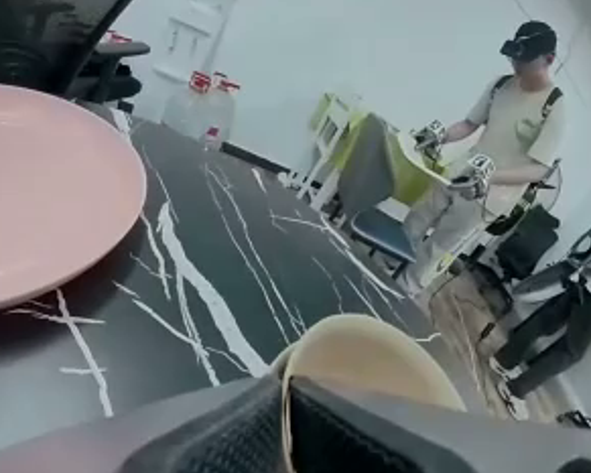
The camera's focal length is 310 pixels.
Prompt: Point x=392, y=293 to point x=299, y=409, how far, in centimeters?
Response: 28.4 centimeters

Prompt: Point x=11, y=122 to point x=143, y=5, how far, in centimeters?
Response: 179.0 centimeters

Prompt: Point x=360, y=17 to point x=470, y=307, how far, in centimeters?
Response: 250.3 centimeters

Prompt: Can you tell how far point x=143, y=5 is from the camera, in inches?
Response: 53.6 inches

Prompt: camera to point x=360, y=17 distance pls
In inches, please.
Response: 66.5 inches

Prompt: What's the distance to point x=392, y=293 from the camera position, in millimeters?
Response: 355 millimeters

